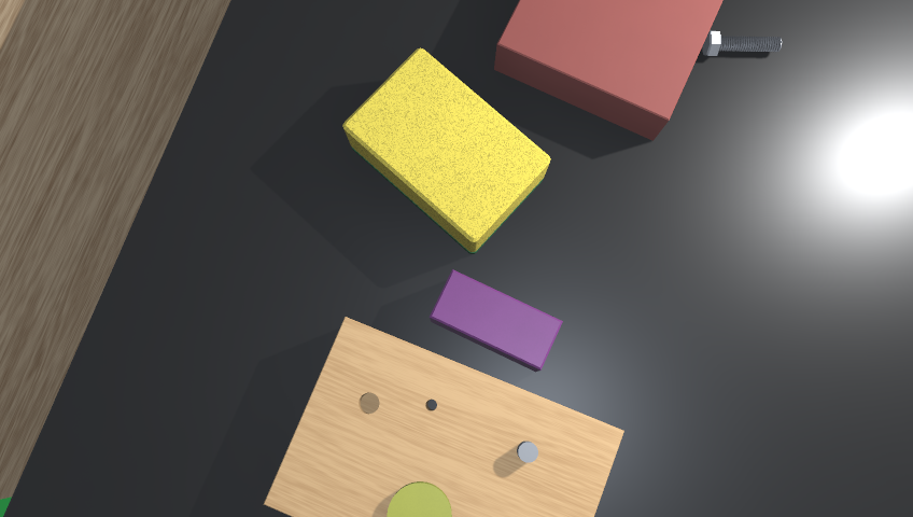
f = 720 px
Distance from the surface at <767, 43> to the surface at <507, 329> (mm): 259 millimeters
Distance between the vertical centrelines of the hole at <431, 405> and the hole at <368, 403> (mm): 35 millimeters
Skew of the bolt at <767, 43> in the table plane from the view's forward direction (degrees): 89°
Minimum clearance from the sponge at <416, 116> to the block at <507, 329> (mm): 18 millimeters
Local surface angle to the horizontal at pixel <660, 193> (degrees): 0°
